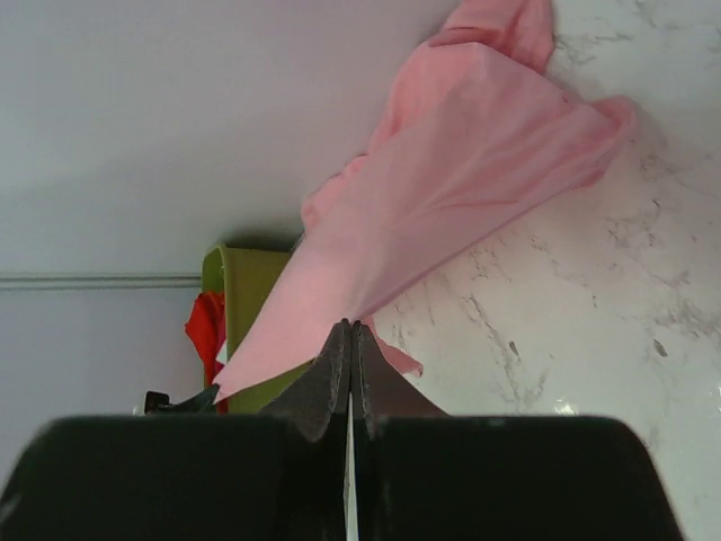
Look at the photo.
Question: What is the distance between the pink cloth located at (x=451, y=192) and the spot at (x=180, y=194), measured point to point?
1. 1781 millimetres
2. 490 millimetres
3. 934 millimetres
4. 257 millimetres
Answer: 2

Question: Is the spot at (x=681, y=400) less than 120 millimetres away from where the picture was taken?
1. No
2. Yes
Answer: 1

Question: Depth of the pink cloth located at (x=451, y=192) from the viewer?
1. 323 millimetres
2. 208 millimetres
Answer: 1

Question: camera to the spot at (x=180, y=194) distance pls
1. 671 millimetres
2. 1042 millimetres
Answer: 1

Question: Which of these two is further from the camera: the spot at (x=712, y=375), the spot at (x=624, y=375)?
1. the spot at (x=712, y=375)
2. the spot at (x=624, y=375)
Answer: 2

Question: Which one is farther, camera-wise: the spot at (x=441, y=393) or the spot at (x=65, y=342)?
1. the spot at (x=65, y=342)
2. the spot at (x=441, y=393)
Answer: 1

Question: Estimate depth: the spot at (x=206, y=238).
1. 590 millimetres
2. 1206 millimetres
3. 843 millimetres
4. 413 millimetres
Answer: 3

